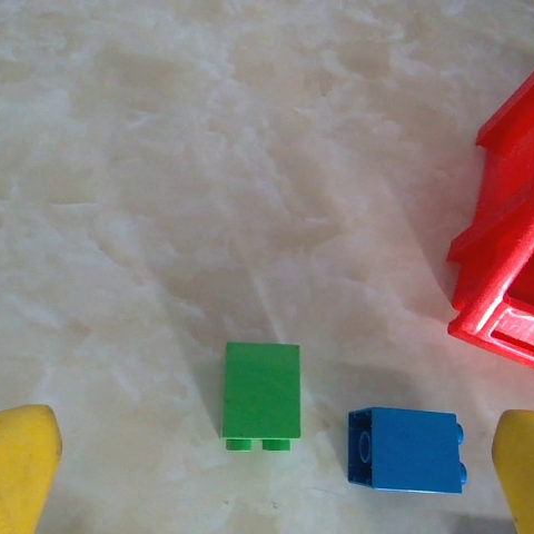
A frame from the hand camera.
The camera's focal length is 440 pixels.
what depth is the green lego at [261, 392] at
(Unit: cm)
Along the camera's viewing axis, the green lego at [261, 392] is 17.8cm out.
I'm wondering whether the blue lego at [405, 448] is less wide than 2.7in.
yep
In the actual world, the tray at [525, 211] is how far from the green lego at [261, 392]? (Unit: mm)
The direct distance between the tray at [525, 211] and the green lego at [261, 392] works out to 134mm.
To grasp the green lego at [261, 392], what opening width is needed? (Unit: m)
Edge to edge, the green lego at [261, 392] spans 0.031m.
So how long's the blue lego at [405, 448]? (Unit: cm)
Based on the photo, the length of the blue lego at [405, 448] is estimated at 4.9cm.
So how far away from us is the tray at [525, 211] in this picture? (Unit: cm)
The tray at [525, 211] lies at roughly 18.4cm from the camera.
